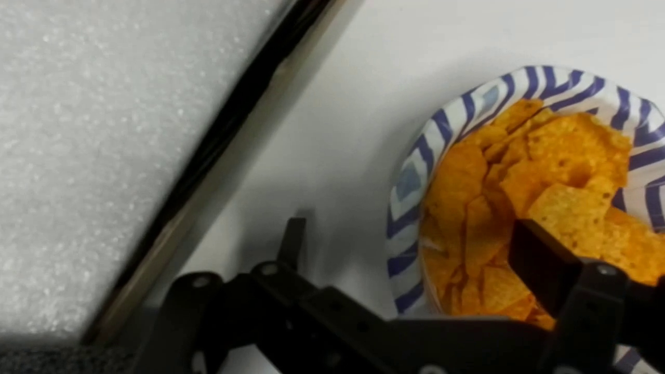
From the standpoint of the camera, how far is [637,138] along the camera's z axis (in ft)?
0.534

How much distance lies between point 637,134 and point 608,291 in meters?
0.096

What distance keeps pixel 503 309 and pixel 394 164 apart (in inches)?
2.95

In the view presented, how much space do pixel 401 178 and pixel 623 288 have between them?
0.246 ft

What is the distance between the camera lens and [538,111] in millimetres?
166

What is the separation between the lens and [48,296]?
10.2cm

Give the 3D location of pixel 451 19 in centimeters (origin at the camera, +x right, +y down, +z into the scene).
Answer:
(5.6, -8.1, 18.2)

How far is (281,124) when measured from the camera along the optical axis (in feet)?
0.540

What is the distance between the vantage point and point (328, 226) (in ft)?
0.546

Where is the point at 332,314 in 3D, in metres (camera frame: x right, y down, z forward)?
(0.000, 0.029, 0.088)

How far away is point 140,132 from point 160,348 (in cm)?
6.0

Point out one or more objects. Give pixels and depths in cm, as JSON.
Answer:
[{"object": "chip bowl", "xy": [403, 223], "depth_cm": 14.4}]

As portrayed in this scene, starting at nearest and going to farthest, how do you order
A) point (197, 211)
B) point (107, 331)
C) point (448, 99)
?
point (107, 331)
point (197, 211)
point (448, 99)

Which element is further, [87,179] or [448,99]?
[448,99]

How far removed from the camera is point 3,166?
0.333ft

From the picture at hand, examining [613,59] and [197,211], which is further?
[613,59]

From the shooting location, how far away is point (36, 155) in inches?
4.07

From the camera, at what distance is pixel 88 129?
107mm
